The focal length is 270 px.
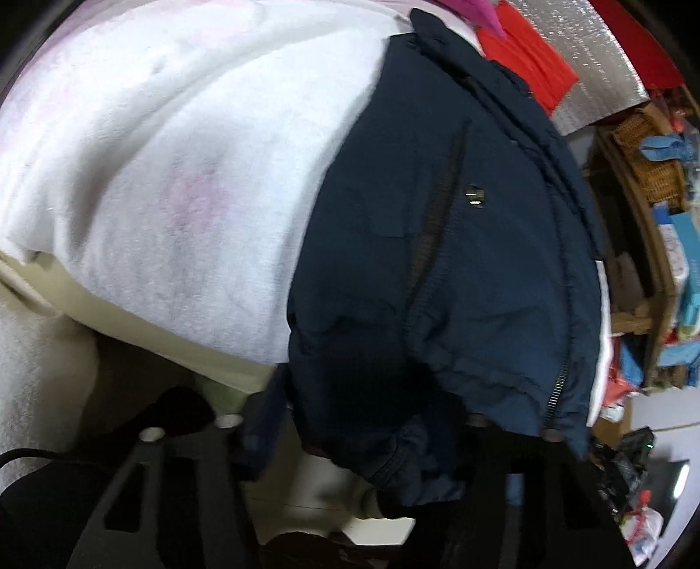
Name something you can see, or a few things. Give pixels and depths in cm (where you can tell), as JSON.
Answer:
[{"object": "white blanket", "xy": [153, 153], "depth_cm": 8.4}, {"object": "wicker basket", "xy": [662, 182]}, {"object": "red cloth", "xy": [530, 57]}]

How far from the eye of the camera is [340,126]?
0.425 ft

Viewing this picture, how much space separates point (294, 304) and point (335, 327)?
0.02 m

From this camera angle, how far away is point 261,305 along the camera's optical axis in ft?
0.36

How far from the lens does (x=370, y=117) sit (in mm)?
119

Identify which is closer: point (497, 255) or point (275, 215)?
point (275, 215)

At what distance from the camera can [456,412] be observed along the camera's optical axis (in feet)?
0.24

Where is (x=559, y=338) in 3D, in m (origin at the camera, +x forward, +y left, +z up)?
(0.157, -0.160, -0.028)

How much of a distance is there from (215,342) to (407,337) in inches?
3.10

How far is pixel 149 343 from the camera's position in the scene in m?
0.09

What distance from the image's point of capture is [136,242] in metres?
0.09

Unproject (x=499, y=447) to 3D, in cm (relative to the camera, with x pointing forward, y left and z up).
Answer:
(5.7, -4.1, -4.0)

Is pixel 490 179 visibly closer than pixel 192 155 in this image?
No

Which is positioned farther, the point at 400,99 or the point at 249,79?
the point at 400,99

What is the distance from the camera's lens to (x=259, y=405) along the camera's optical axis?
0.236 ft

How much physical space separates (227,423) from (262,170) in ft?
0.34

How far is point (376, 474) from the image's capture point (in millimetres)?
82

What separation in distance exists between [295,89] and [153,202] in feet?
0.32
